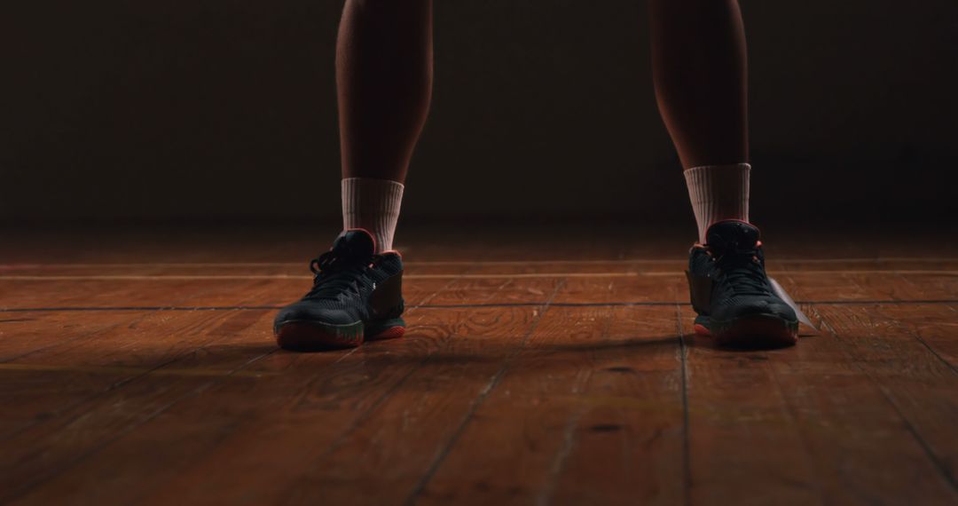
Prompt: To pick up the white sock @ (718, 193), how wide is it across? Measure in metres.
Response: 0.08 m

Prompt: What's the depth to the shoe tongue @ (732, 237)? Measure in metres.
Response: 1.85 m

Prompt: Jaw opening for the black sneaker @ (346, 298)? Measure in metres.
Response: 0.12 m

